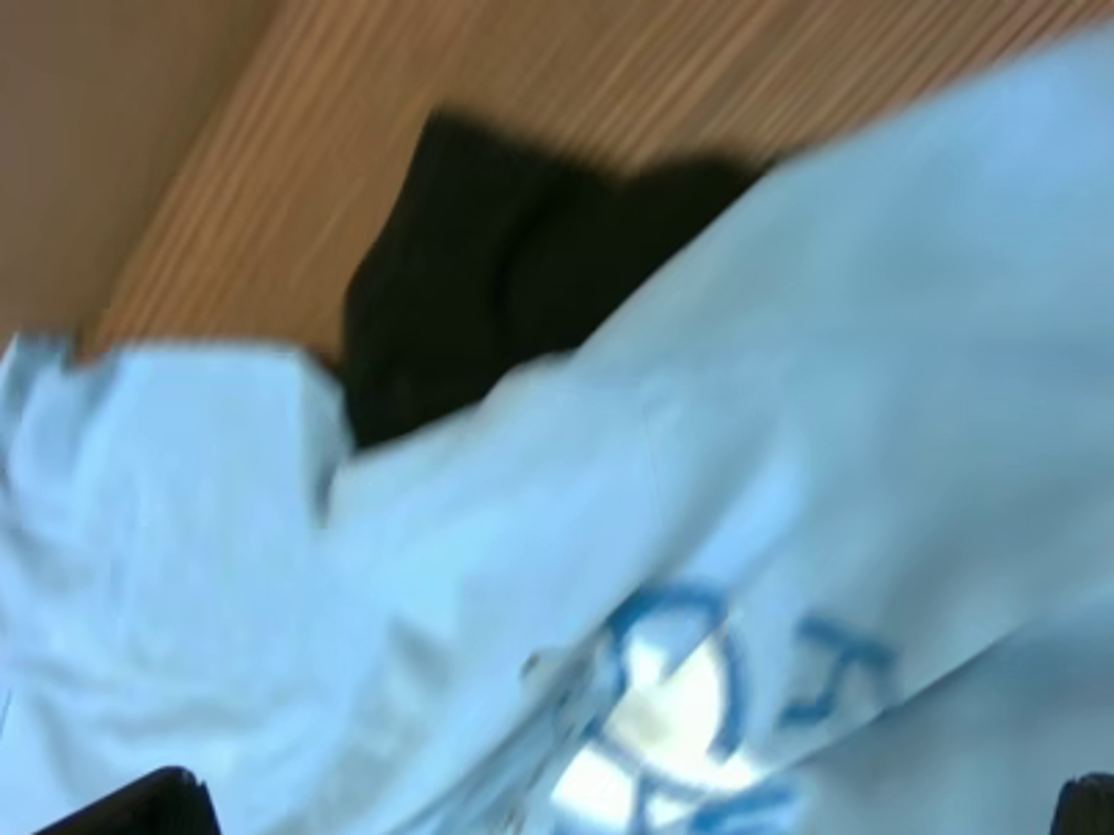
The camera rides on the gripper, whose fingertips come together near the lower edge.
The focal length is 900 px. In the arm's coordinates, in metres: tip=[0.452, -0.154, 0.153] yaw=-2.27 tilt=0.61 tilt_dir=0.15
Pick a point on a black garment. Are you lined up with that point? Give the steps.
Black garment: at (525, 238)
Spot straight below the gripper: (880, 630)
Error right in the picture ≈ -0.114 m
Error up in the picture ≈ 0.104 m
Picture right, in the arm's axes = (cos(yaw), sin(yaw)) = (cos(-2.27), sin(-2.27)) = (-0.644, -0.765)
Picture up, in the arm's axes = (-sin(yaw), cos(yaw)) = (0.765, -0.644)
Move = error right × picture right + error up × picture up = -0.114 × (-0.644, -0.765) + 0.104 × (0.765, -0.644) = (0.153, 0.020) m
Goal = tip + move = (0.452, -0.154) + (0.153, 0.020) = (0.605, -0.134) m
Distance to move = √(0.153² + 0.020²) = 0.154 m
Lined up (within 0.02 m)? 0.154 ≥ 0.02, so no
